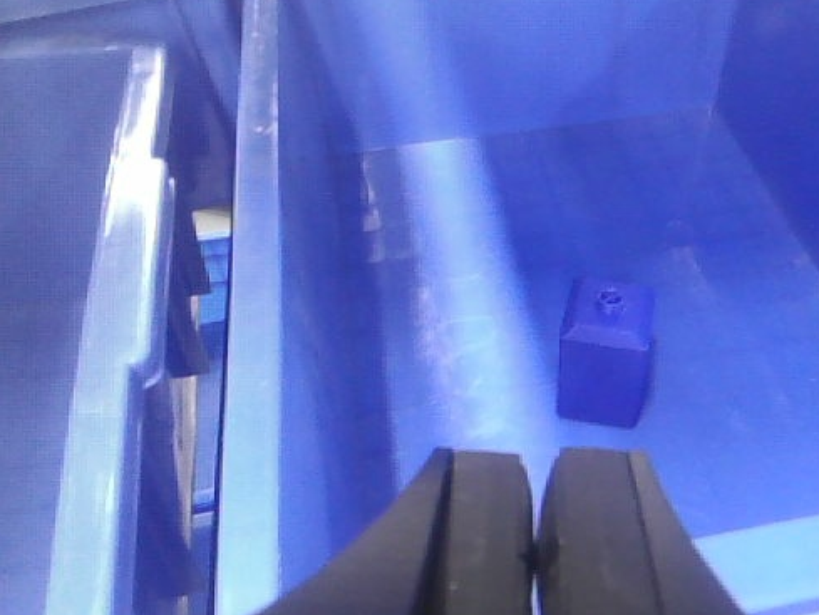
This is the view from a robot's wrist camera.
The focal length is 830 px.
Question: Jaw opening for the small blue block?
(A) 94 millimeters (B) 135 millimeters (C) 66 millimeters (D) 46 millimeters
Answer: D

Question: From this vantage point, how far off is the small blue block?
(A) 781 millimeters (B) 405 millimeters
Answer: B

